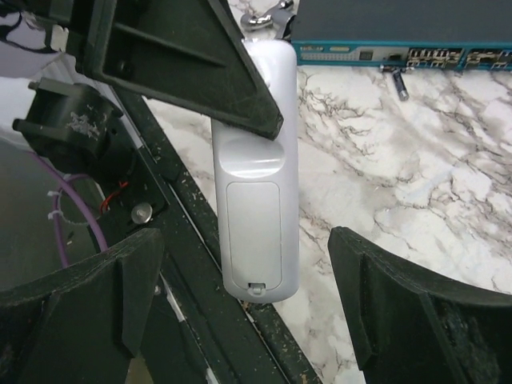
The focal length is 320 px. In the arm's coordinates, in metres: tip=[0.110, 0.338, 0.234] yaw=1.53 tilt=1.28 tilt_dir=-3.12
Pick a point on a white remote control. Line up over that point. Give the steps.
White remote control: at (257, 168)
Where the gripper would land: (252, 242)
Offset right in the picture ≈ 0.007 m
Offset up in the picture ≈ 0.032 m
Picture right, in the arm's axes = (cos(yaw), sin(yaw)) = (cos(1.53), sin(1.53)) = (0.041, 0.999)
Picture up, in the arm's axes = (-sin(yaw), cos(yaw)) = (-0.999, 0.041)
Move = offset right × picture right + offset up × picture up = 0.007 × (0.041, 0.999) + 0.032 × (-0.999, 0.041) = (-0.032, 0.008) m
Target = tip + move = (0.110, 0.338) + (-0.032, 0.008) = (0.078, 0.346) m
Length of the move = √((-0.032)² + 0.008²) = 0.033 m
Lined up before the move (within 0.02 m)? 0.033 ≥ 0.02, so no
